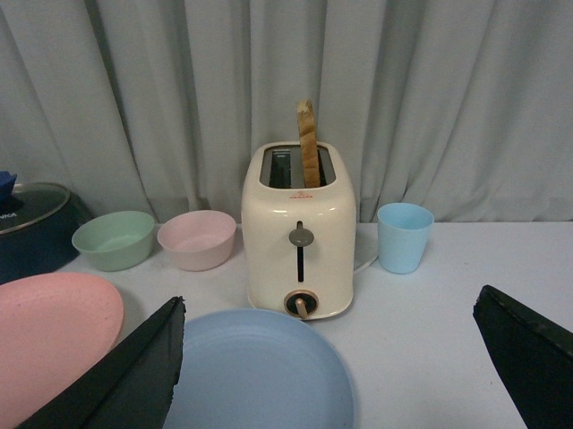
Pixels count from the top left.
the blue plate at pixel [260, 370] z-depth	371 mm
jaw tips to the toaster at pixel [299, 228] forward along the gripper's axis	223 mm
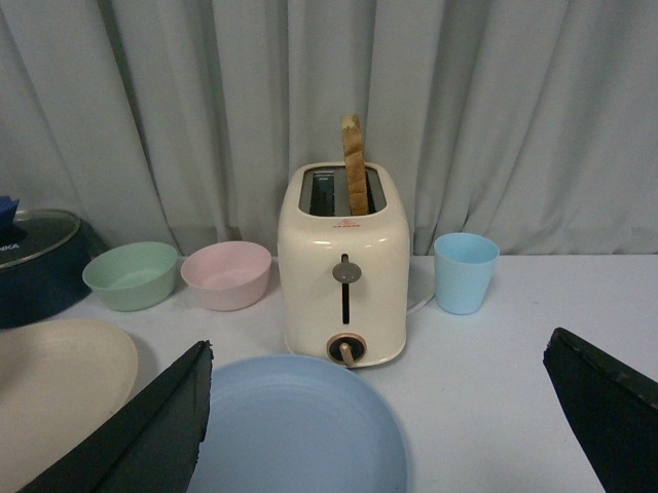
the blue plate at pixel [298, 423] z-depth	371 mm
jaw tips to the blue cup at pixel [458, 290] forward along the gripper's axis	320 mm
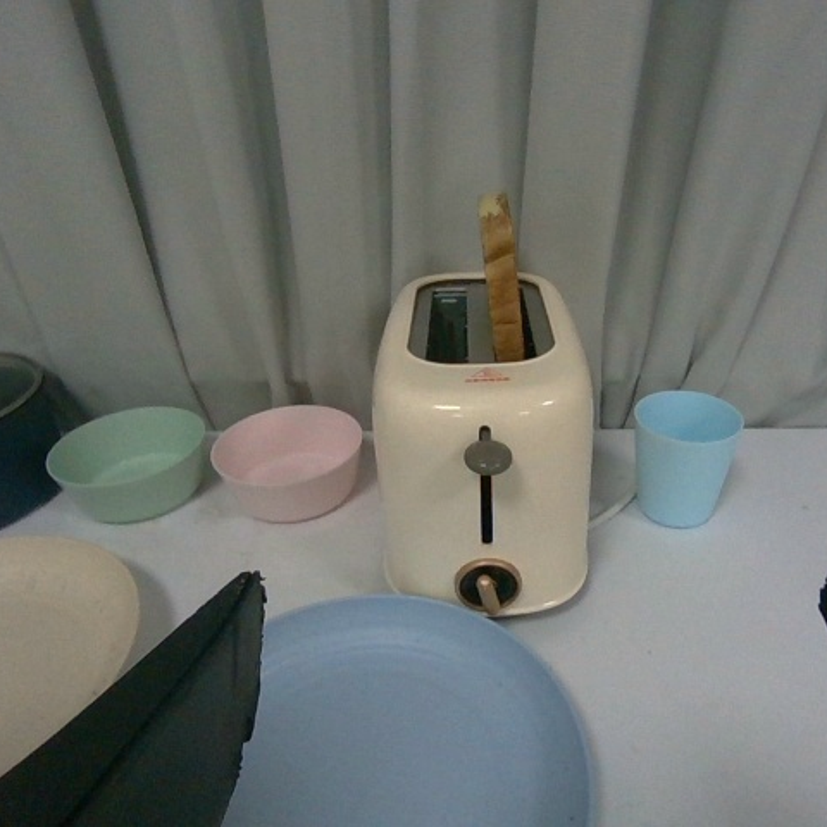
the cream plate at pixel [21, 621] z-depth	431 mm
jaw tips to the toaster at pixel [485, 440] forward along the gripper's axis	222 mm
